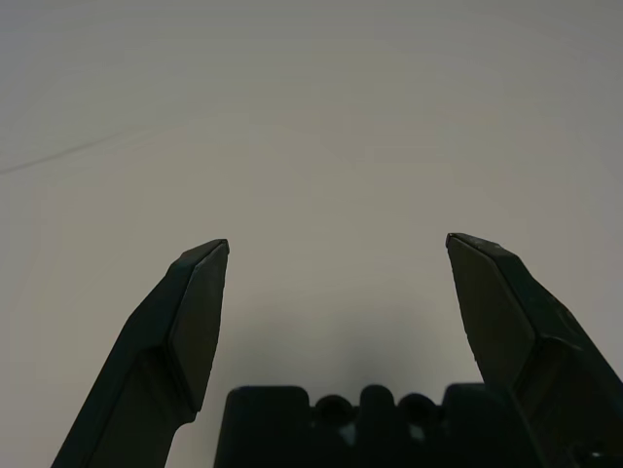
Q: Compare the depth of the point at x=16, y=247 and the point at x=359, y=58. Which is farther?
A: point at x=359, y=58
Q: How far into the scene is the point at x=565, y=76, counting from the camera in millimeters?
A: 393
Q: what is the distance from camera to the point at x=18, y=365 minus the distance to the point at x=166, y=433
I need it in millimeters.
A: 134
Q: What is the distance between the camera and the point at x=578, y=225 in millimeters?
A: 271
